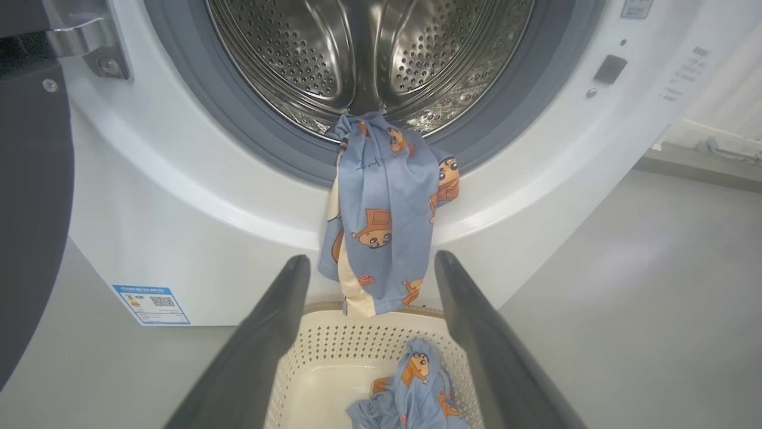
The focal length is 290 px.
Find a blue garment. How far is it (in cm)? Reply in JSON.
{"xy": [393, 176], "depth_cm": 28.1}
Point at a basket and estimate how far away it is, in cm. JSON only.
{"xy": [347, 349], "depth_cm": 45.3}
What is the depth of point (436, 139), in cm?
34.1
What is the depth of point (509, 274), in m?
0.435
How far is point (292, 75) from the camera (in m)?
0.546
